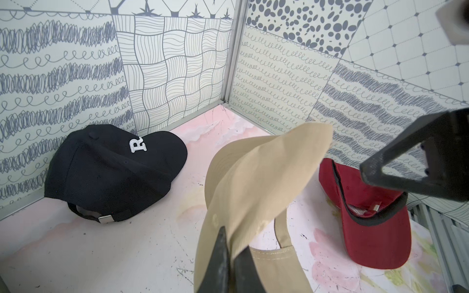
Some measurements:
### Before grasping the silver metal buckle at column 106, row 219, should you move the gripper right?
No

### how far forward must the claw go to be level with the silver metal buckle at column 106, row 219
Report lengths in cm.
Looks like 13.3 centimeters.

